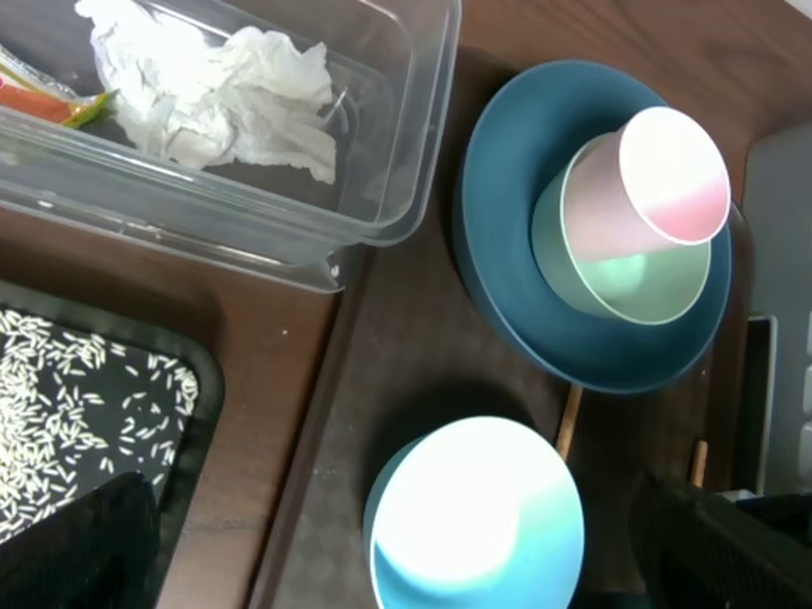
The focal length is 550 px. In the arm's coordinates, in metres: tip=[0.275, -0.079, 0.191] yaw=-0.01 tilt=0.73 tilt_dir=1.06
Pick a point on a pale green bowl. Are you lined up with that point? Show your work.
Pale green bowl: pixel (641, 288)
Going straight down, the gripper lands at: (229, 431)
Error right in the picture ≈ 0.239 m
Error up in the picture ≈ 0.085 m
Picture right, in the arm's axes = (cos(yaw), sin(yaw)) = (cos(-0.01), sin(-0.01)) = (1.000, -0.010)
Picture up, in the arm's axes = (-sin(yaw), cos(yaw)) = (0.010, 1.000)
Move = error right × picture right + error up × picture up = 0.239 × (1.000, -0.010) + 0.085 × (0.010, 1.000) = (0.240, 0.083) m
New position = tip + move = (0.275, -0.079) + (0.240, 0.083) = (0.515, 0.004) m
Distance to move = √(0.240² + 0.083²) = 0.254 m
Lined up (within 0.02 m)? 0.254 ≥ 0.02, so no
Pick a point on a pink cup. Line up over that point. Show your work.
Pink cup: pixel (648, 183)
Going straight down, the gripper lands at: (229, 431)
Error right in the picture ≈ 0.209 m
Error up in the picture ≈ 0.136 m
Picture right, in the arm's axes = (cos(yaw), sin(yaw)) = (cos(-0.01), sin(-0.01)) = (1.000, -0.010)
Picture up, in the arm's axes = (-sin(yaw), cos(yaw)) = (0.010, 1.000)
Move = error right × picture right + error up × picture up = 0.209 × (1.000, -0.010) + 0.136 × (0.010, 1.000) = (0.210, 0.134) m
New position = tip + move = (0.275, -0.079) + (0.210, 0.134) = (0.485, 0.055) m
Distance to move = √(0.210² + 0.134²) = 0.249 m
Lined up to begin with (within 0.02 m)? 0.249 ≥ 0.02, so no
